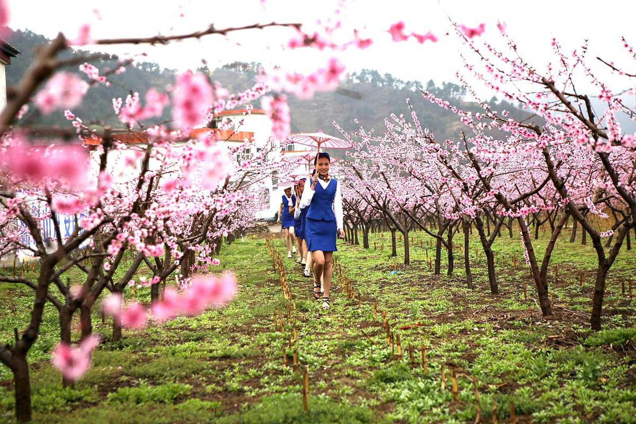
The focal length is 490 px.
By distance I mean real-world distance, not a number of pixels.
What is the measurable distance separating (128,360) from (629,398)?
4.09 metres

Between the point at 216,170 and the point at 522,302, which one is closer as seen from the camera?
the point at 216,170

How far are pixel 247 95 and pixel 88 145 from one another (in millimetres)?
1790

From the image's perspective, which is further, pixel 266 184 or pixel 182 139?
pixel 266 184

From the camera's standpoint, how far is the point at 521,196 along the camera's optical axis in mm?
5727

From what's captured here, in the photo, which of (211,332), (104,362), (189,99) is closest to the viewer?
(189,99)

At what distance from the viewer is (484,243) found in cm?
728

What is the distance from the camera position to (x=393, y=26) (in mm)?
2191

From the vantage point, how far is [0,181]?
3.47 m

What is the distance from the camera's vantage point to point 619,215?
20234 millimetres

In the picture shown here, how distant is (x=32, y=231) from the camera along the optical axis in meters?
3.64

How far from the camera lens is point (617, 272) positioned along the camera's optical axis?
8938 mm

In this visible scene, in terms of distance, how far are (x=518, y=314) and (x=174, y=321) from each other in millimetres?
4390

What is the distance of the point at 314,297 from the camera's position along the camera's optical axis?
7.80 m

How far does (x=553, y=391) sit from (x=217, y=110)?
126 inches

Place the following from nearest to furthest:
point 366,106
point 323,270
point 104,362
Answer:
point 104,362, point 323,270, point 366,106

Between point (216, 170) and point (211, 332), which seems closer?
point (216, 170)

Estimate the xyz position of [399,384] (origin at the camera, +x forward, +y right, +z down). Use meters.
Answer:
(3.91, 0.66, 1.38)

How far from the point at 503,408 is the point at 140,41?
3140mm

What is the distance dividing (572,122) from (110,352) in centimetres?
477

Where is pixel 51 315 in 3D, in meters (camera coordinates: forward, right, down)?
(6.95, -3.79, 1.47)

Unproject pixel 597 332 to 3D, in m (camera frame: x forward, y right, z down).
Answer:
(4.75, 2.72, 1.18)

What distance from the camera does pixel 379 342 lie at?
510 cm
